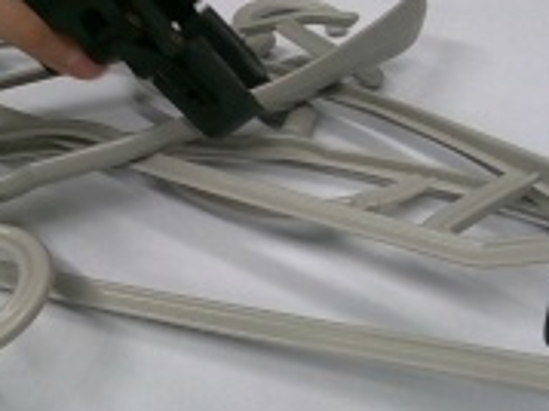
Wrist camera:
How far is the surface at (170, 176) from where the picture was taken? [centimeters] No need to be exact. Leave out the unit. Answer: 28
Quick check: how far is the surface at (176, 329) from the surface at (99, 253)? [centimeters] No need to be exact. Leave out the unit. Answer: 5
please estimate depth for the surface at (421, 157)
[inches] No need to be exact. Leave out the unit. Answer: 11
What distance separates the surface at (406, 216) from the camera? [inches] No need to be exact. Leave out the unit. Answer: 10
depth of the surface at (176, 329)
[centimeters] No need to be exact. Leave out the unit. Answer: 23
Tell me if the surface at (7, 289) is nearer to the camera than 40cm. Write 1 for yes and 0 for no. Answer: 1
